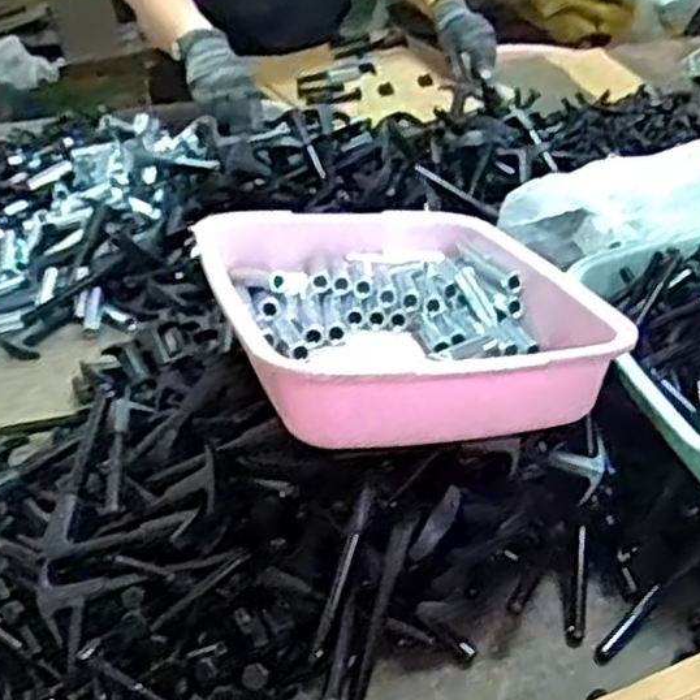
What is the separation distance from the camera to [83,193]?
1093 mm

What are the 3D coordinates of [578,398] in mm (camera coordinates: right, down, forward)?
(138, 29, 533)

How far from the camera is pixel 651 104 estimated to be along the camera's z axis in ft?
4.135

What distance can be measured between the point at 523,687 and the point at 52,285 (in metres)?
0.694

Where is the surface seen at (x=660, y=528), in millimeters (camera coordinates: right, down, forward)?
(233, 132, 639)

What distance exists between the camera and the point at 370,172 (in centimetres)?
106.7

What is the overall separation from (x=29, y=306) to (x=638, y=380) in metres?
0.667

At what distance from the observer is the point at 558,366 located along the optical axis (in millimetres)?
508

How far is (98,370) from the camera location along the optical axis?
850mm

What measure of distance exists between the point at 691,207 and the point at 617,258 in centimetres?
12.6

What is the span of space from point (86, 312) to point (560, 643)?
2.109ft

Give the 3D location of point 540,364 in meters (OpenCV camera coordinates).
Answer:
(0.109, 0.009, 0.506)

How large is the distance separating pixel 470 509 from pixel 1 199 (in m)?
0.803

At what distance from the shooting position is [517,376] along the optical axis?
1.675ft

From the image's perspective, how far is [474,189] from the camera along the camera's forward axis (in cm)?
112.3

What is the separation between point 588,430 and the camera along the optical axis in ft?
2.221

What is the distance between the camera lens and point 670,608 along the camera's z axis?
0.592m

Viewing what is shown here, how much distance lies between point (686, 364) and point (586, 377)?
164mm
